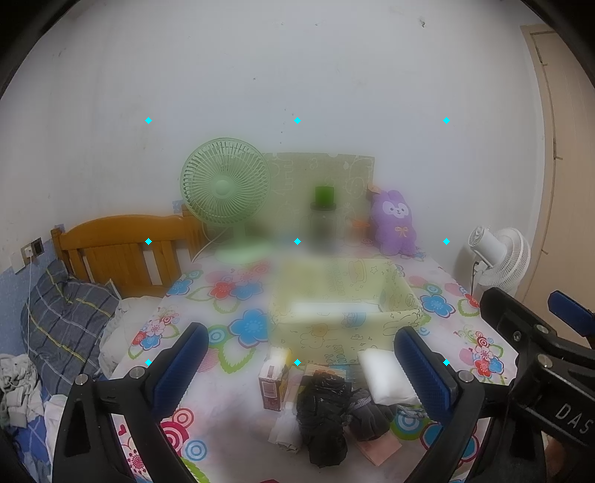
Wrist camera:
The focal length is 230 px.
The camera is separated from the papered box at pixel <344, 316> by 251mm.
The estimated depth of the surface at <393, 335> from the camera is 267mm.
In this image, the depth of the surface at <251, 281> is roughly 510mm.
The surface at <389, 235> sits 631mm from the camera.
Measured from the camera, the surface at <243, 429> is 204mm away.
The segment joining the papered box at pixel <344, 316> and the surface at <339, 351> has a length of 60mm.
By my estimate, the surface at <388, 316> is 252mm from the camera.
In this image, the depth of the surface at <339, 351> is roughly 278mm.
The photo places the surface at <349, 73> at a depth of 537mm.
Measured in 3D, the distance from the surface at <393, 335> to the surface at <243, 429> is 220mm.
